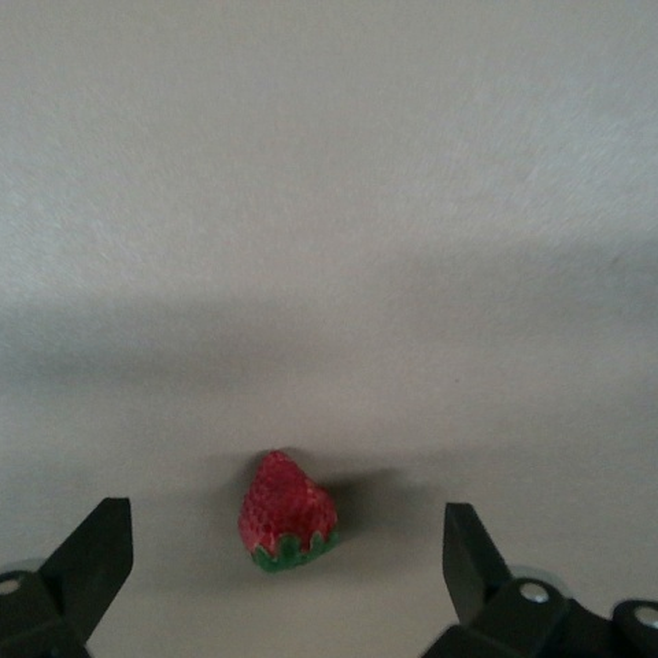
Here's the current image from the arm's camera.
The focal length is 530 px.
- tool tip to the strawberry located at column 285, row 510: 0.4 inches.
